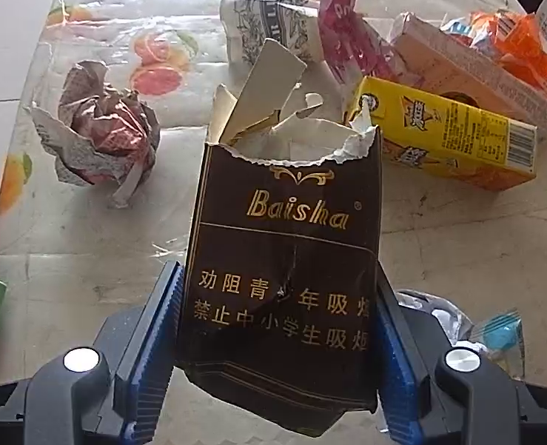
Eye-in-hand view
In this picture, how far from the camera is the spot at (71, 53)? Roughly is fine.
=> 13 inches from the camera.
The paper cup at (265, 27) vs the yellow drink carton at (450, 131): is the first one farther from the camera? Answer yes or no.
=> Yes
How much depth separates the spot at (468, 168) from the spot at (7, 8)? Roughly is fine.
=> I'd say 27 inches.
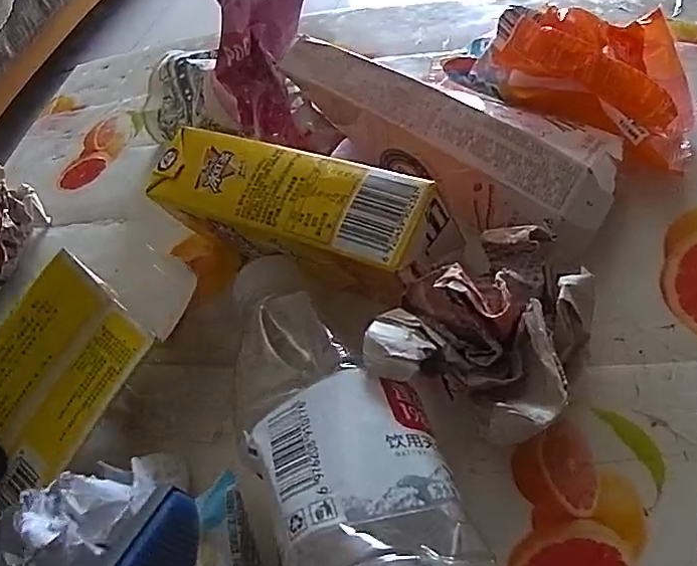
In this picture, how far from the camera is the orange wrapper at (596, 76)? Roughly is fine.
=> 10 inches from the camera.
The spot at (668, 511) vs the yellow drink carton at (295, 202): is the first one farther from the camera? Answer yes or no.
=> No
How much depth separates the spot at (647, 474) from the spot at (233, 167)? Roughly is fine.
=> I'd say 2 inches.
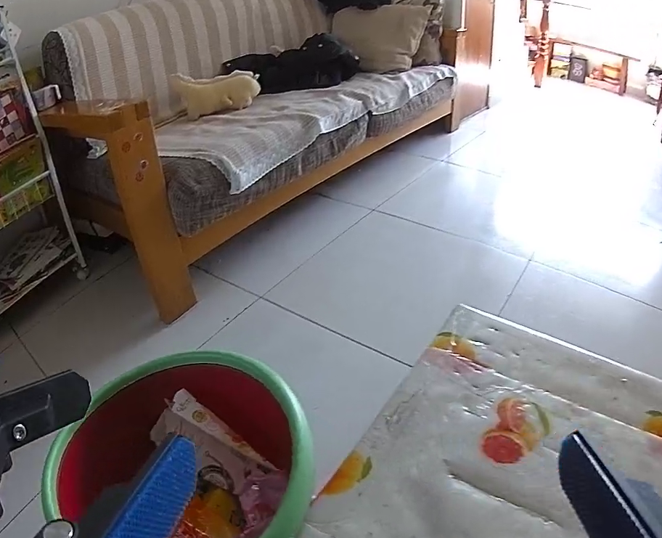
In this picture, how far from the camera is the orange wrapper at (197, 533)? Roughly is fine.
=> 13 inches from the camera.
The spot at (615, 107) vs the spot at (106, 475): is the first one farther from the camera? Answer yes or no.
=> Yes
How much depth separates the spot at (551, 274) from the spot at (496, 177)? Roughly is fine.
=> I'd say 23 inches.
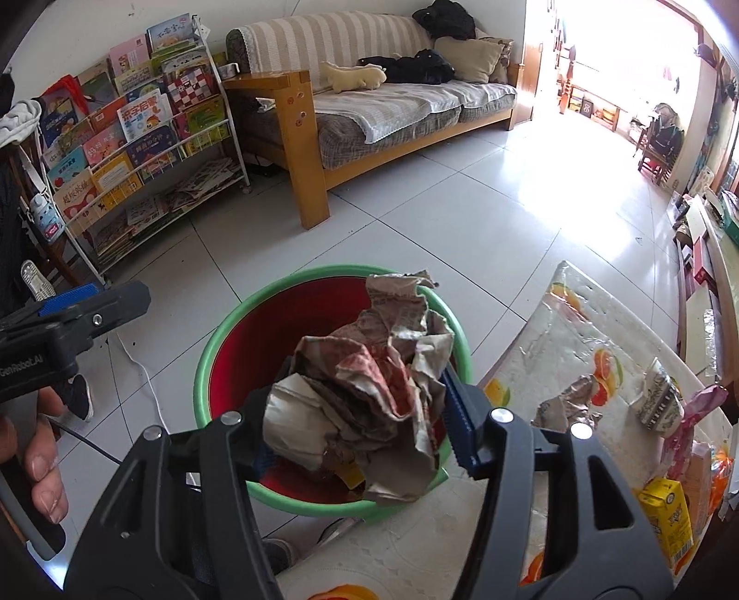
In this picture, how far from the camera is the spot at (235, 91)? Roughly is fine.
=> 36 inches from the camera.
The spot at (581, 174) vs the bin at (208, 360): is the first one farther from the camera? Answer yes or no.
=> Yes
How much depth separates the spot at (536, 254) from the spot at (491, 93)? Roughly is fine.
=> I'd say 14 inches.
